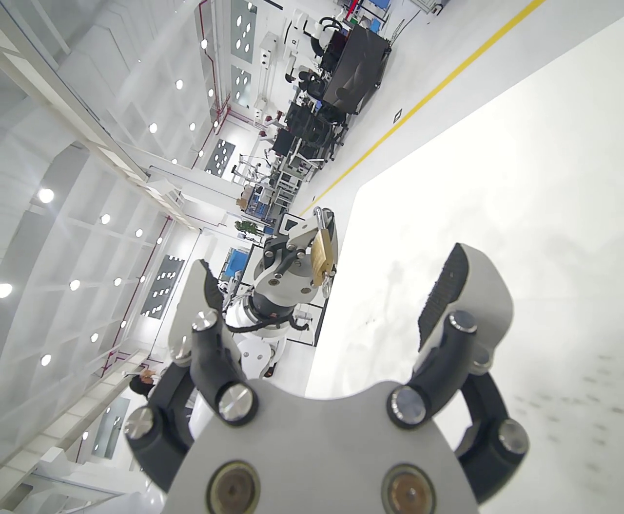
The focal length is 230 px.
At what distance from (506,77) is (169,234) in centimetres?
684.5

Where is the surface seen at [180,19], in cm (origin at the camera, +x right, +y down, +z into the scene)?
(-238.8, -389.6, 370.1)

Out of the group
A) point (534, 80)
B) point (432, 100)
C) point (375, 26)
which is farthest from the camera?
point (375, 26)

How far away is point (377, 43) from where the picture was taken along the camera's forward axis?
3393mm

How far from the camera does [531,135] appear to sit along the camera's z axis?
0.250 meters

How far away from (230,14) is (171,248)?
224.06 inches

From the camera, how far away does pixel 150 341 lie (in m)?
5.727

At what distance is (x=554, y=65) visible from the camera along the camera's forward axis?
0.791 feet

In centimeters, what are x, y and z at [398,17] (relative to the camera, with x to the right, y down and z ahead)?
(136.0, -378.5, 370.4)

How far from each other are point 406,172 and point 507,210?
25.1cm

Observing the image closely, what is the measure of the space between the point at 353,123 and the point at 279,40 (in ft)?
9.628

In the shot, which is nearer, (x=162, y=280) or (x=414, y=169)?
(x=414, y=169)

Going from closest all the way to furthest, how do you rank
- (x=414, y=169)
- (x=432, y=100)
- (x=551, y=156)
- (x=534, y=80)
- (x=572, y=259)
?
(x=572, y=259)
(x=551, y=156)
(x=534, y=80)
(x=414, y=169)
(x=432, y=100)

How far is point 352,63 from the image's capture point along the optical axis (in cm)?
328.1

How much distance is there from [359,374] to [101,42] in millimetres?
4635

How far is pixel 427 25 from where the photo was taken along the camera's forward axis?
243.0cm

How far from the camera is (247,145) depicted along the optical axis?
6.036 metres

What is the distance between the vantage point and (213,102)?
19.103ft

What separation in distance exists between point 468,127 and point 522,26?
157.6 cm

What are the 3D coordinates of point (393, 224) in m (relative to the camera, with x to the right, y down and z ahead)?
(0.152, -0.038, 0.459)

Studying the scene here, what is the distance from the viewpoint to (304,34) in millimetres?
3382

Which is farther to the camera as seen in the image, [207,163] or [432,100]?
[207,163]
